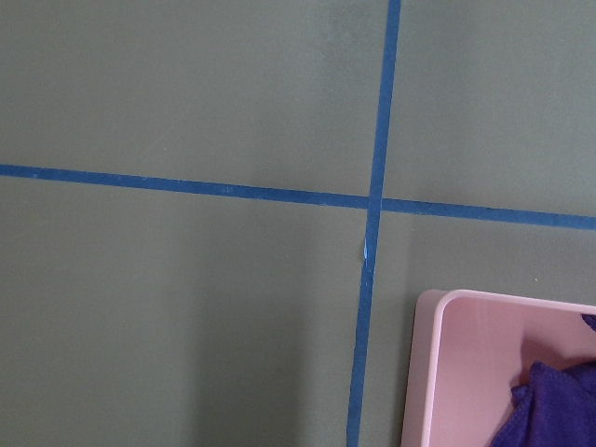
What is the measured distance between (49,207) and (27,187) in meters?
0.027

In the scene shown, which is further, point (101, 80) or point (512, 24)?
point (101, 80)

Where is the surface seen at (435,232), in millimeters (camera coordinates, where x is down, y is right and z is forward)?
(8, 107, 338)

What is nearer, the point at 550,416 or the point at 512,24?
the point at 550,416

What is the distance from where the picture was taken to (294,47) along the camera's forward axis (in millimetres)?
355

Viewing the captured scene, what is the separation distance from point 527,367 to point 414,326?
9.2 cm

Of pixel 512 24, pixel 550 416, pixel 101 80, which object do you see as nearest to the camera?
pixel 550 416

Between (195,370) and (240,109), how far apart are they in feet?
0.710

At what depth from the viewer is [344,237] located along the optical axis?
1.128 ft

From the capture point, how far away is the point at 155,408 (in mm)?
350

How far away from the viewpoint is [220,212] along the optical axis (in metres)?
0.354

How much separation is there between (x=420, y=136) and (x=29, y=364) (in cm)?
37.4

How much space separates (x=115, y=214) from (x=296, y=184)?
155mm

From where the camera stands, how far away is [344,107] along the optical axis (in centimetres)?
34.9

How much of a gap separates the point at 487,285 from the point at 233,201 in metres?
0.211

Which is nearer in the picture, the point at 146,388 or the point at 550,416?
the point at 550,416

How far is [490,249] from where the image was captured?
33.4 cm

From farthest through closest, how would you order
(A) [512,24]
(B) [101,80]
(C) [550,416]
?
(B) [101,80]
(A) [512,24]
(C) [550,416]

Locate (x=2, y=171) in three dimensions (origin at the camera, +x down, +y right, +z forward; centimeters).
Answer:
(-4.4, -25.8, 37.3)

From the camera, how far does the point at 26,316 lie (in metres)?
0.363

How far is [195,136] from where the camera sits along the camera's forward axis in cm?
35.9

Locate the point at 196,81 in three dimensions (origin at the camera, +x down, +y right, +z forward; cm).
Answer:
(-11.8, -8.6, 36.1)

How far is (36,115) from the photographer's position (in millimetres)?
372
